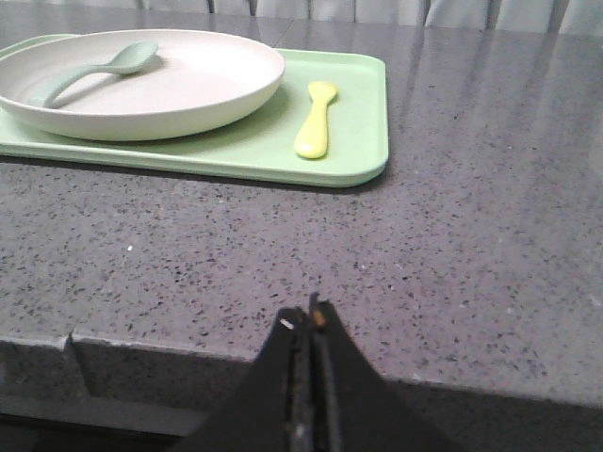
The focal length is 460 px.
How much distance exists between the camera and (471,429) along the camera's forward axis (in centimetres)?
17.8

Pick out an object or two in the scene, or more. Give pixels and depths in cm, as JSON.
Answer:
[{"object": "light-green tray", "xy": [358, 122], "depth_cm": 36.7}, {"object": "cream-white plate", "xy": [141, 82], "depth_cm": 42.3}, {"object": "sage-green spoon", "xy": [98, 71], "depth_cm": 41.0}, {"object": "pale-yellow fork", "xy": [317, 119], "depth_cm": 35.9}]

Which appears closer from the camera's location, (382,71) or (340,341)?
(340,341)

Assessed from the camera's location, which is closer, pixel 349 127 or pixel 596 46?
pixel 349 127

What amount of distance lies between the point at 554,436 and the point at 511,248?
0.093 meters

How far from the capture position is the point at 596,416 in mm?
167

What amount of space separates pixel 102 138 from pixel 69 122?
0.021 meters

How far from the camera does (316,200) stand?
273 millimetres

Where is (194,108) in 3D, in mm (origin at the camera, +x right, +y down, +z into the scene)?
(-66, -68, 296)

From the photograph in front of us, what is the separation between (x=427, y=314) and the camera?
19.9 centimetres

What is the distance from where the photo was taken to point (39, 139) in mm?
324

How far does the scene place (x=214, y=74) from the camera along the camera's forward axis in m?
0.449

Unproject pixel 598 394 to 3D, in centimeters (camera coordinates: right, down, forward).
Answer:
(10.8, 6.5, 16.9)

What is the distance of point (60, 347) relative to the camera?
181mm

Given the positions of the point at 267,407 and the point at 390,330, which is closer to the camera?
the point at 267,407

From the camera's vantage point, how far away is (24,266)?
0.218 metres

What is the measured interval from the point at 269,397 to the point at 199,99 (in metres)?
0.357

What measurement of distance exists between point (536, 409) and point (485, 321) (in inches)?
1.50
